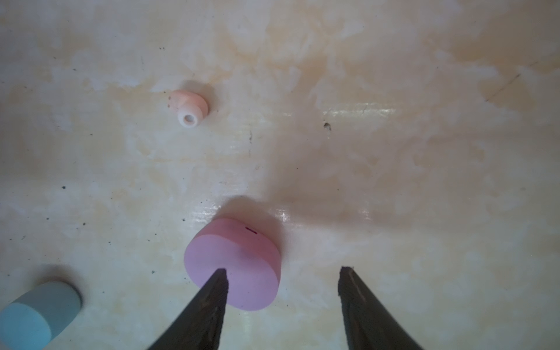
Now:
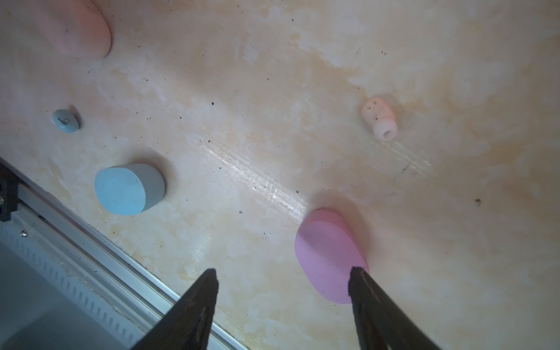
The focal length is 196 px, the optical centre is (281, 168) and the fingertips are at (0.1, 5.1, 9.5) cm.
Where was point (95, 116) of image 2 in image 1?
out of view
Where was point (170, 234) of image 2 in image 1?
[112, 334]
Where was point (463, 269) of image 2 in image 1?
[363, 197]
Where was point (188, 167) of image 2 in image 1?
[84, 260]
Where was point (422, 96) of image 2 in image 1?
[217, 64]
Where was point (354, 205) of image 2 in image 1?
[236, 199]
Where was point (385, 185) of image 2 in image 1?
[246, 163]
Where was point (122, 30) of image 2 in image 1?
out of view
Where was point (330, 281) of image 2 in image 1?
[255, 289]
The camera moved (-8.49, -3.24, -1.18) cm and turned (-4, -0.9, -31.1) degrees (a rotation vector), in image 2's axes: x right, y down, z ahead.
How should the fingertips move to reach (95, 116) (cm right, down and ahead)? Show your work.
Same point in image 1: out of view, so can't triangulate
Depth ≈ 19.2 cm
Right of the camera ≈ -18.3 cm
Down from the camera ≈ -4.8 cm
From the fingertips = (right, down, depth) - fingertips = (-18.3, -4.8, 19.2) - (0.1, 5.1, 9.5) = (-18.4, -9.9, 9.7) cm
Would the fingertips close on that exact spot? no
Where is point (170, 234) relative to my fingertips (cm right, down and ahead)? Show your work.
Same point in image 1: (112, 334)
Lens distortion: small
Without the rotation = (112, 334) rotated by (4, 0.9, 31.1) degrees = (69, 208)
Parallax in x = 69 - 170 = -101 px
Pixels from centre = 69 - 281 = -212 px
Depth = (focal length * move right - pixels from centre * move ahead) / parallax = (196 * (-8.49) - (-212) * (-1.18)) / (-101) = (-1664.04 - 250.16) / (-101) = -1914.2 / (-101) = 19.0 cm
Right of the camera ≈ -10.8 cm
Down from the camera ≈ 6.0 cm
From the fingertips = (right, down, depth) - fingertips = (-10.8, 6.0, 19.0) - (0.1, 5.1, 9.5) = (-10.9, 0.9, 9.5) cm
Would the fingertips close on that exact spot? no
